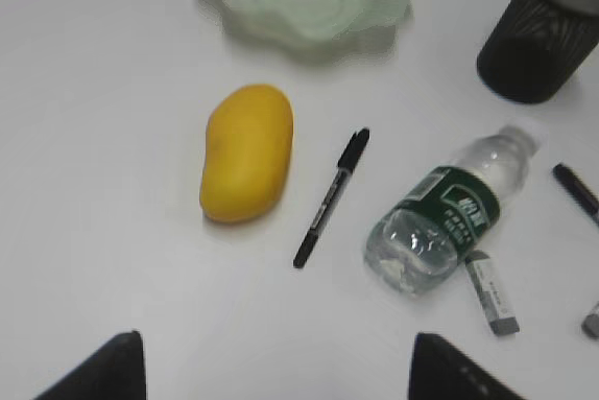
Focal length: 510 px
* **tool-frame planar fingertip move to the mango @ (x=249, y=127):** left by 0.6 in, up by 0.5 in
* **left/right shift for the bottle @ (x=422, y=240):** right by 3.9 in
* **the glossy black pen @ (x=350, y=159) lateral displacement relative to the gripper:** right by 2.5 in
* **end effector to the mango @ (x=249, y=127) axial:** 10.3 in
* **the glossy black pen @ (x=350, y=159) distance from lens:** 16.0 in
